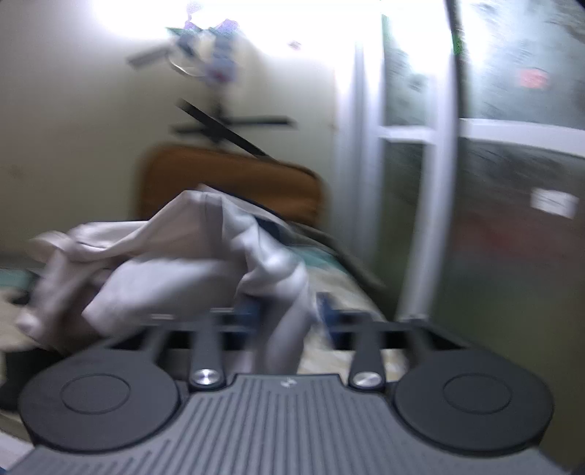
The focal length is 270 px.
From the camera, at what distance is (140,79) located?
1.382 feet

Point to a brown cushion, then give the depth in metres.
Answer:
(227, 183), 0.498 metres

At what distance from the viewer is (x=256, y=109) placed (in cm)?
50.9

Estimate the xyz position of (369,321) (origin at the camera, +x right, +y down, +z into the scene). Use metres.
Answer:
(0.029, 0.030, 0.088)

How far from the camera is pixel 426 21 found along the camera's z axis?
11.51 inches

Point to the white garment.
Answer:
(176, 263)

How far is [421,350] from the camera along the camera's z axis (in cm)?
6.4

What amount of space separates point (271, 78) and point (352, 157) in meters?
0.239

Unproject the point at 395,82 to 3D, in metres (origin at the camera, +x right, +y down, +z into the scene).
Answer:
(0.195, -0.270, 0.401)

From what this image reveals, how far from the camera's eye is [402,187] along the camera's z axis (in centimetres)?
43.3

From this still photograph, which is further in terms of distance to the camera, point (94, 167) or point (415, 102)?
point (94, 167)

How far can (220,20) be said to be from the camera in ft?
1.317

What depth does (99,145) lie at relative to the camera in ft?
1.423

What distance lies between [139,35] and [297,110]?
0.386 meters

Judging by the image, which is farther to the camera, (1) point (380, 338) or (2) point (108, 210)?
(2) point (108, 210)

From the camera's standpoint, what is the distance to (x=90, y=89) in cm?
39.1

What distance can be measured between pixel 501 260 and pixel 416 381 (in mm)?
297

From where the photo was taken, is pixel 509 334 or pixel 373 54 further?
pixel 373 54

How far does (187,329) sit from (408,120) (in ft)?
1.468
